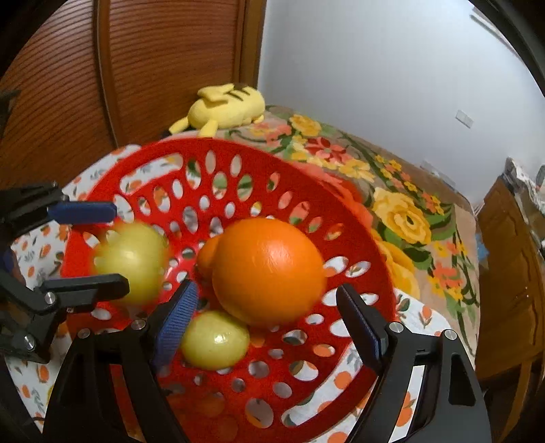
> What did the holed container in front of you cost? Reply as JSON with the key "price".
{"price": "can't tell from the photo"}
> Depth of the yellow plush toy seen at (228,106) from the viewer?
79.9 cm
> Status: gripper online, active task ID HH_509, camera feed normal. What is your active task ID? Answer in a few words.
Task ID HH_509
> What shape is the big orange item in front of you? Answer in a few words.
Roughly round, like a ball
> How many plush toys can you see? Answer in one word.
One
